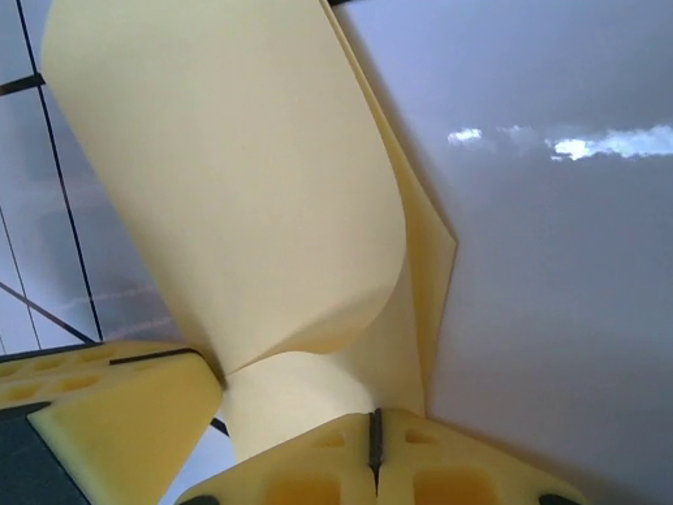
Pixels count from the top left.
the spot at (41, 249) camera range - 22.8 cm
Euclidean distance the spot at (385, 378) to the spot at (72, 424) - 6.6 cm
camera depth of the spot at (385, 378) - 9.0 cm
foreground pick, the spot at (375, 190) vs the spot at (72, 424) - the spot at (375, 190)
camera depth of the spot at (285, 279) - 10.5 cm
